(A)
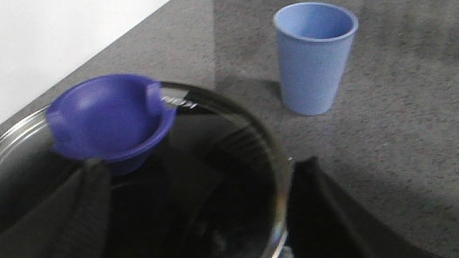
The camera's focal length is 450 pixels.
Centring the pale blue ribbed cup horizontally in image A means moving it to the left.
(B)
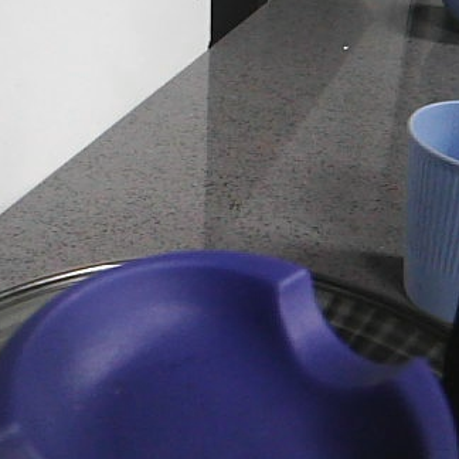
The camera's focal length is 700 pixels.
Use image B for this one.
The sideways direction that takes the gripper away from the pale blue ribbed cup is left.
